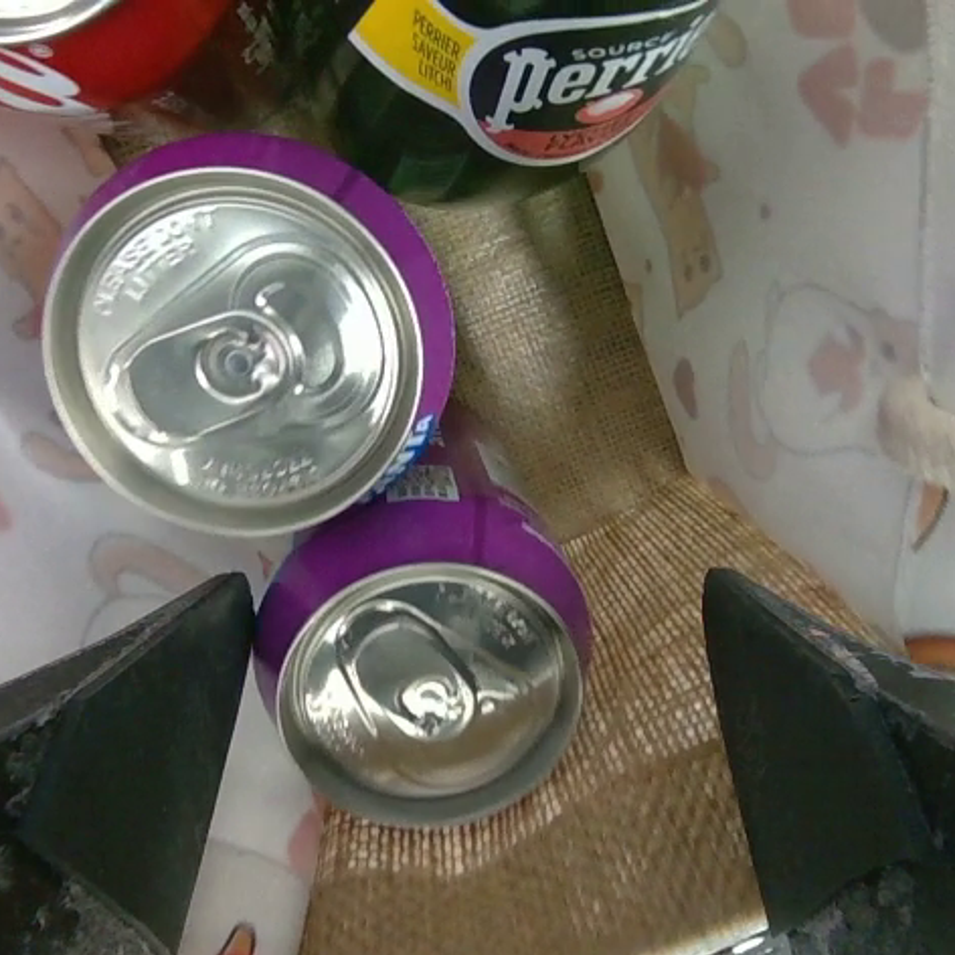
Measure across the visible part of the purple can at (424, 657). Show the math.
Physical size ≈ 5.7 cm
Edge pixels: (303, 767), (551, 544)
Apparent size = √((551 - 303)² + (767 - 544)²) = 334 px
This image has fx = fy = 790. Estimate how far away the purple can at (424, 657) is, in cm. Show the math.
Depth = focal length × physical size / apparent size = 790 × 5.7 / 334 = 13.5 cm
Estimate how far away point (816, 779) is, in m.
0.098
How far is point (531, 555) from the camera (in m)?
0.134
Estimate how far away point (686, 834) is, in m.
0.119
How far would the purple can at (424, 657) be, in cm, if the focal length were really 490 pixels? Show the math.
Depth = focal length × physical size / apparent size = 490 × 5.7 / 334 = 8.4 cm
